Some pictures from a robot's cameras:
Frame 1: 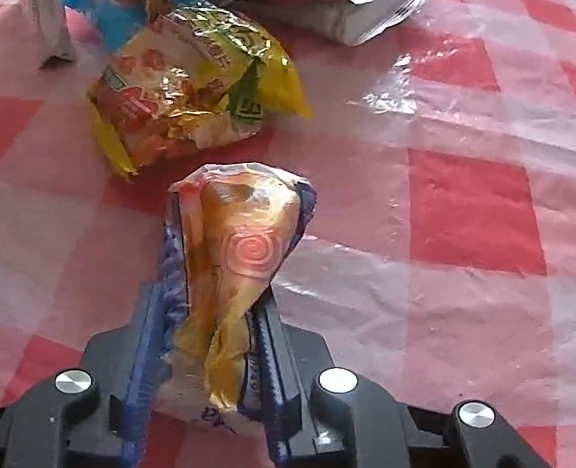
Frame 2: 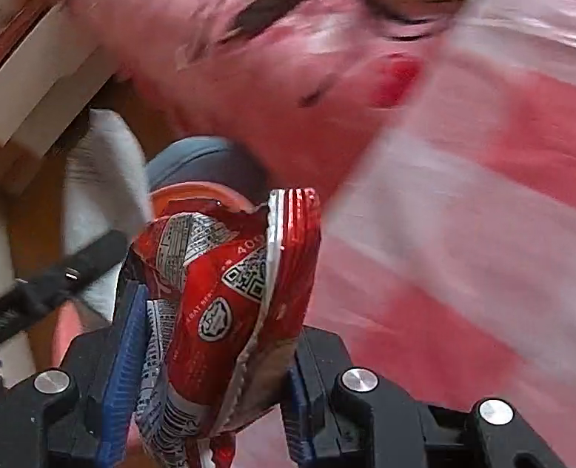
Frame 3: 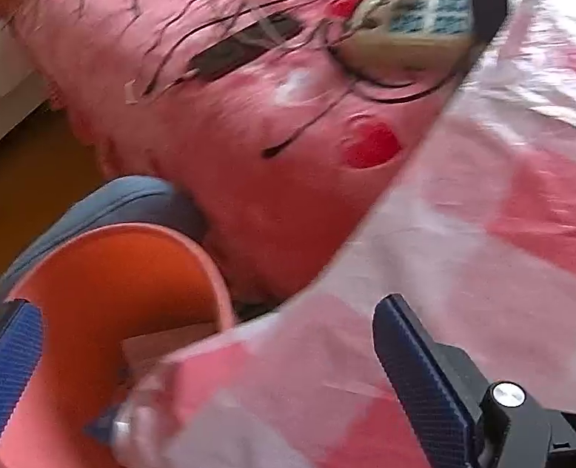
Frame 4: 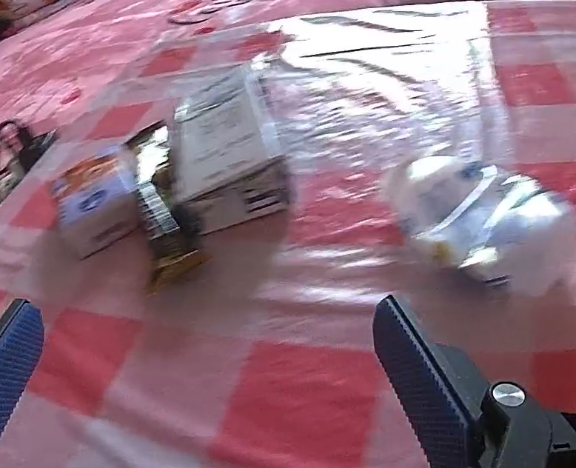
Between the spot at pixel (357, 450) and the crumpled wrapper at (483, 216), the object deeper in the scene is the crumpled wrapper at (483, 216).
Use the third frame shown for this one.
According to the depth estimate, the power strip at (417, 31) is 377 millimeters from the camera.
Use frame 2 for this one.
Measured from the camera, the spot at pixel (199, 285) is 90 millimeters away.
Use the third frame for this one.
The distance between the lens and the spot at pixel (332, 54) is 434 millimeters.
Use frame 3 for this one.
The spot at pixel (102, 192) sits 426 millimeters from the camera.
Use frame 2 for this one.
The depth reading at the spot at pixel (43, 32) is 1234 millimeters.
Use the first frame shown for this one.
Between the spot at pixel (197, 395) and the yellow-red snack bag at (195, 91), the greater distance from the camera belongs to the yellow-red snack bag at (195, 91).
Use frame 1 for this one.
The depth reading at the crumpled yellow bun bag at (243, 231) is 113 millimeters.
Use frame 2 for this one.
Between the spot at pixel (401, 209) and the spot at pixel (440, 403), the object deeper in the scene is the spot at pixel (401, 209).
